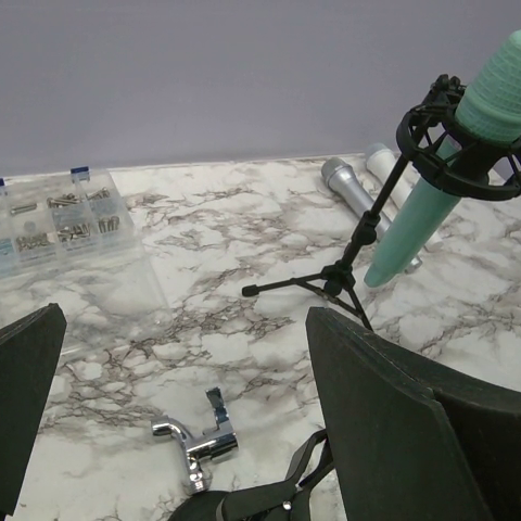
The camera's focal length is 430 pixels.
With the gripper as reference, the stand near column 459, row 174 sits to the right.
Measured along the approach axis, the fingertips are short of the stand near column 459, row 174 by 14.4 cm.
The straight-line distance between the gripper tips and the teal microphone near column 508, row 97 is 24.1 cm.
